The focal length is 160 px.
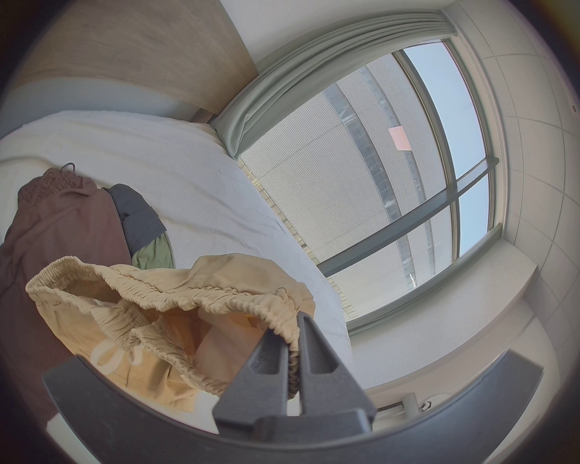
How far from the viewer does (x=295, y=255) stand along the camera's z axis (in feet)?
3.53

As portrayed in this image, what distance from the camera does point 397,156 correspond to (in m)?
1.08

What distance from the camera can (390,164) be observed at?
111.9 centimetres

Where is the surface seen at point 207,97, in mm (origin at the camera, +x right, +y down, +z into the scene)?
(-452, -747, 630)

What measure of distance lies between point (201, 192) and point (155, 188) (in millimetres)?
189

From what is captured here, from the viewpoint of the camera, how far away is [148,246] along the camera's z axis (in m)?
0.24

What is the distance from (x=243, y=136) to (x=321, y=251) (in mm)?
1201

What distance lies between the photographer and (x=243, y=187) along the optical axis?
876mm

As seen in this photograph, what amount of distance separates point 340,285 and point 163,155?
1.75 meters

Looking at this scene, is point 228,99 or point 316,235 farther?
point 316,235

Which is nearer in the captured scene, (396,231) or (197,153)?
(197,153)

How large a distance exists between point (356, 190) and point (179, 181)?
1238 millimetres

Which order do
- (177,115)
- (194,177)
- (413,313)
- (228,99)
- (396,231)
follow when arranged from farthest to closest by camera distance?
(413,313), (396,231), (228,99), (177,115), (194,177)

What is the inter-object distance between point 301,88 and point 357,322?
232.8 centimetres

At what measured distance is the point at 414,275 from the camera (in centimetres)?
155.1

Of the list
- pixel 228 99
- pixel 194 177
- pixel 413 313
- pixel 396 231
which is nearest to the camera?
pixel 194 177

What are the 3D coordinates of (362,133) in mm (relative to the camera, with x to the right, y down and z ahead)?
(561, -762, 1012)

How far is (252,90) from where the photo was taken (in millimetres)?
707

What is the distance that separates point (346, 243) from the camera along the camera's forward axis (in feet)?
4.89

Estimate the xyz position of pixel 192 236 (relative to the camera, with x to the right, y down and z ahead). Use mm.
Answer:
(-277, 11, 401)

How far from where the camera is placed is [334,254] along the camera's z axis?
1.55 m

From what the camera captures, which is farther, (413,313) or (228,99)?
(413,313)

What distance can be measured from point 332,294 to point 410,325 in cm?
115.0
